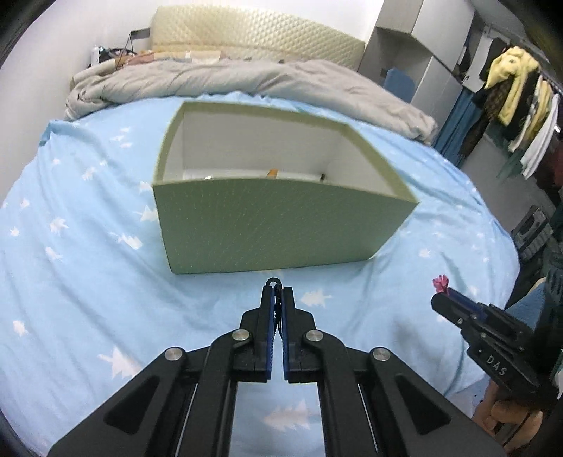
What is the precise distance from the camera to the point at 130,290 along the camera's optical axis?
0.169 metres

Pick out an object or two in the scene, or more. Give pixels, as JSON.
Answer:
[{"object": "cream quilted headboard", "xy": [253, 31]}]

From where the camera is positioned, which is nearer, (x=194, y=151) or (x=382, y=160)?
(x=382, y=160)

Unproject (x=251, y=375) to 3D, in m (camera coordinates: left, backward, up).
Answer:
(0.009, -0.066, -0.050)

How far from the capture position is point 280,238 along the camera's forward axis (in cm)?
18.7

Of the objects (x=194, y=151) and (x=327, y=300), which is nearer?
(x=327, y=300)

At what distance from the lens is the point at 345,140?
299 mm

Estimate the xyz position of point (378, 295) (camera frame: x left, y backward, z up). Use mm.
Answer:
(-121, -231, -70)

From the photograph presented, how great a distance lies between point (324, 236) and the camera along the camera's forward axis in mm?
200

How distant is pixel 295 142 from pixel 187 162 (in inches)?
6.36

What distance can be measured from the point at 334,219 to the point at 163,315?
17.5cm

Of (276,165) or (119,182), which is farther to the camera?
(276,165)

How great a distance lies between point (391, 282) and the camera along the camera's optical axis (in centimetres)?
24.9

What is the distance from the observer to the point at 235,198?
0.466 ft

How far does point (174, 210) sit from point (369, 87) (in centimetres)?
125.2

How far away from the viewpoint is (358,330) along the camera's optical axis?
0.644 feet

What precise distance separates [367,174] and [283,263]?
0.165 m

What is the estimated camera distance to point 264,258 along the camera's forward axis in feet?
0.672
